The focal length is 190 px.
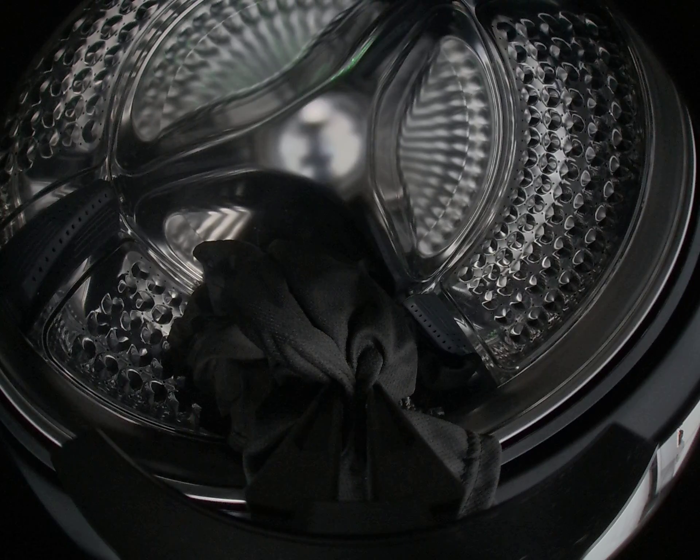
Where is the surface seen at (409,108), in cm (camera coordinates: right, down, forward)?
(5.7, -16.0, 13.4)

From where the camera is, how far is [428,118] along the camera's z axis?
15.0cm

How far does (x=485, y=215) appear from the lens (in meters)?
0.240

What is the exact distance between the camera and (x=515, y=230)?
0.198 meters

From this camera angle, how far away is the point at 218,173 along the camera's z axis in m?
0.139

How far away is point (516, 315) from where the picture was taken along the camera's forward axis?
0.185 metres

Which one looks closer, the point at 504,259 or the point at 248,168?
the point at 248,168

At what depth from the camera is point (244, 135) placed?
12.1 cm

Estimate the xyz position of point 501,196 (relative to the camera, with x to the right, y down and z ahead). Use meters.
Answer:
(0.219, -0.120, 0.213)

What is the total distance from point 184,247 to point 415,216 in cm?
30.1

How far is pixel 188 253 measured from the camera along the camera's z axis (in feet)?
0.649

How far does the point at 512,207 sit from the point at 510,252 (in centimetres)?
6.4

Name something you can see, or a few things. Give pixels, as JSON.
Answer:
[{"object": "perforated steel drum", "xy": [568, 182]}, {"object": "bunched black garment", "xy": [329, 343]}]

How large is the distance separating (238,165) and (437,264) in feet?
0.967

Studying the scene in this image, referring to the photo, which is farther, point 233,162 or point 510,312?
point 510,312

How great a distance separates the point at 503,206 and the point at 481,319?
0.164 meters

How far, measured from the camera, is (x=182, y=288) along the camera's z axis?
209 mm

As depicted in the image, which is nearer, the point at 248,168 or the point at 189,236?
the point at 248,168
